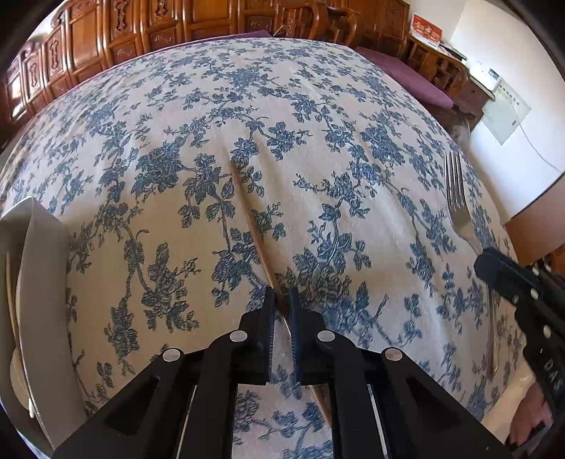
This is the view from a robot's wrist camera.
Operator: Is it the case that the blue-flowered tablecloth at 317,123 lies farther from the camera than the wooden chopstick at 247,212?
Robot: Yes.
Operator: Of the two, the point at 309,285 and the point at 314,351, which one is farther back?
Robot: point at 309,285
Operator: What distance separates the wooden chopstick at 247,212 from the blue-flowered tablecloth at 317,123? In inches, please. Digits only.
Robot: 5.3
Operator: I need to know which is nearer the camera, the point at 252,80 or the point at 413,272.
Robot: point at 413,272
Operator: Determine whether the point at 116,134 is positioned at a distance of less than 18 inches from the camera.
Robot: Yes.
